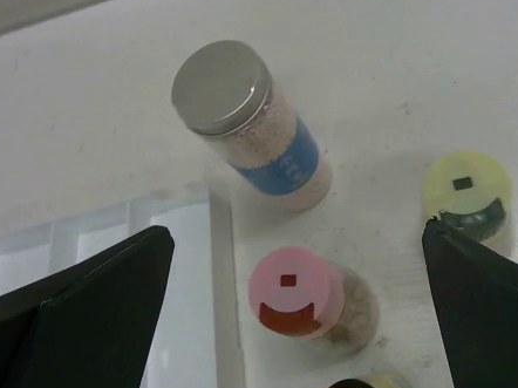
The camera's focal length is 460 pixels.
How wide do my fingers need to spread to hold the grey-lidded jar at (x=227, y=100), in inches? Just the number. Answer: 2.1
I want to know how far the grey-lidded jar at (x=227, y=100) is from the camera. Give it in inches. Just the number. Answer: 10.1
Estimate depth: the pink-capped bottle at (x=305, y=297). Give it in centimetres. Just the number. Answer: 24.3
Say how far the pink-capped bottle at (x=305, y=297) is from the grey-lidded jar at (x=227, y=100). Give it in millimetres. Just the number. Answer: 115
